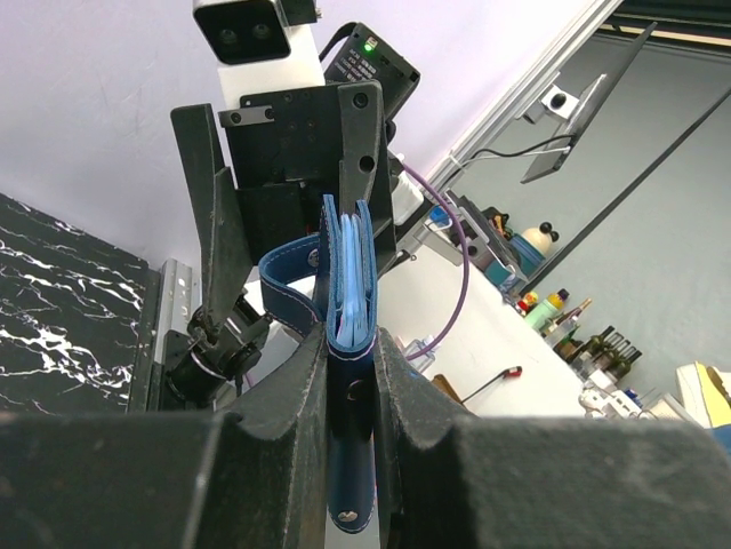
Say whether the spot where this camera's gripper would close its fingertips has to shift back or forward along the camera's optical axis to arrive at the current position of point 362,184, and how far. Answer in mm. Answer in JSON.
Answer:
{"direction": "forward", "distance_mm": 75}

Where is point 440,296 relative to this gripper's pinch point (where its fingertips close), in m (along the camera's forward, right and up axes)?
(2.949, 0.577, -0.110)

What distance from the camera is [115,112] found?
0.615m

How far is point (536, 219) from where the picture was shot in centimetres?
308.5

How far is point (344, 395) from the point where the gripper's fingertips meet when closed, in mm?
40

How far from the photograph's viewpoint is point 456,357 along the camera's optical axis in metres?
2.795

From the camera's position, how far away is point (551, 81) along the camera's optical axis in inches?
30.26

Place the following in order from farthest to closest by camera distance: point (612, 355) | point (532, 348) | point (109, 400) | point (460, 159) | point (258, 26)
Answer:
point (532, 348) > point (612, 355) > point (460, 159) > point (109, 400) > point (258, 26)

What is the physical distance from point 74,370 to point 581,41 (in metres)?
0.898

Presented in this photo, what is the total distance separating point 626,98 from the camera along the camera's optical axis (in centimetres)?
312.7

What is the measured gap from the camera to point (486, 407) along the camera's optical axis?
98.80 inches

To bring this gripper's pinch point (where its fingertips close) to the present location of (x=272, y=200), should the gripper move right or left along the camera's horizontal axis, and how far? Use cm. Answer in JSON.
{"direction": "left", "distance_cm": 4.8}

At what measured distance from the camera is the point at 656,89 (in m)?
3.019

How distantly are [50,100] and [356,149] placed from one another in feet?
1.867

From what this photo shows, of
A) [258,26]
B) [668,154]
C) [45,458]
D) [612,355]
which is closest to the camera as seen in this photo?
[45,458]

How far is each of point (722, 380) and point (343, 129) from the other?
7.328 feet

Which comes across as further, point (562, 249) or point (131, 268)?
point (562, 249)

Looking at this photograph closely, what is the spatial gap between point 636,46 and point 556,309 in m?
2.138

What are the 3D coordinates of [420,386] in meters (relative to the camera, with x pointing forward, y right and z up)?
(0.090, 0.013, -0.022)

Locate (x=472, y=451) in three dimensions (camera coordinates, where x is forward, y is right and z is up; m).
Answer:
(0.034, 0.009, -0.013)

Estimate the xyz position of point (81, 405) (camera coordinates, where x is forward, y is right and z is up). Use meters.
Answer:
(0.451, -0.281, -0.130)

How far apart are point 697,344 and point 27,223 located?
270.7cm

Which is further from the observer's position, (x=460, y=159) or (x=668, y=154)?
(x=668, y=154)

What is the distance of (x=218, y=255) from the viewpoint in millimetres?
225

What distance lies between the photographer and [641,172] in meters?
2.803

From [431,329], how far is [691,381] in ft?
4.891

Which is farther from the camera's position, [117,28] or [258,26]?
[117,28]
